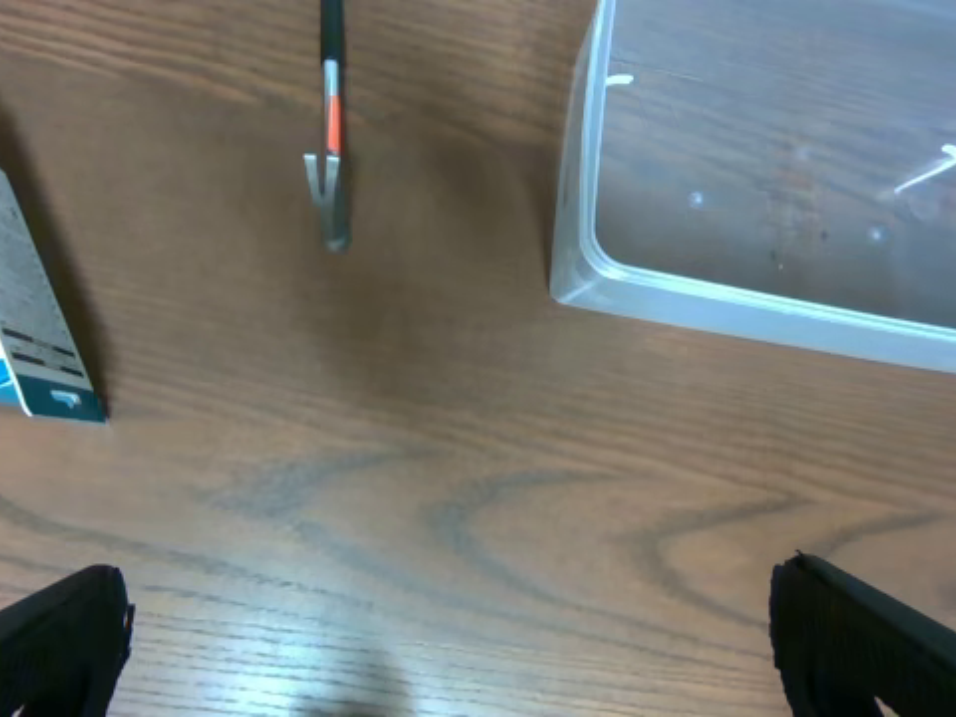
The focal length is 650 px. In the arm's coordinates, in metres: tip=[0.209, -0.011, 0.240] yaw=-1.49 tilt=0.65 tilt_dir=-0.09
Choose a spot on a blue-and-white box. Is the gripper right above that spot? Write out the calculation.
Blue-and-white box: at (6, 345)
Going straight down, the gripper lands at: (384, 511)
Error right in the picture ≈ -0.159 m
Error up in the picture ≈ 0.067 m
Picture right, in the arm's axes = (cos(yaw), sin(yaw)) = (cos(-1.49), sin(-1.49)) = (0.081, -0.997)
Picture up, in the arm's axes = (-sin(yaw), cos(yaw)) = (0.997, 0.081)
Move = error right * picture right + error up * picture up = -0.159 * (0.081, -0.997) + 0.067 * (0.997, 0.081) = (0.054, 0.164) m
Target = tip + move = (0.209, -0.011) + (0.054, 0.164) = (0.263, 0.153) m
Distance to move = sqrt(0.054^2 + 0.164^2) = 0.173 m
Lined up (within 0.02 m)? 0.173 >= 0.02, so no
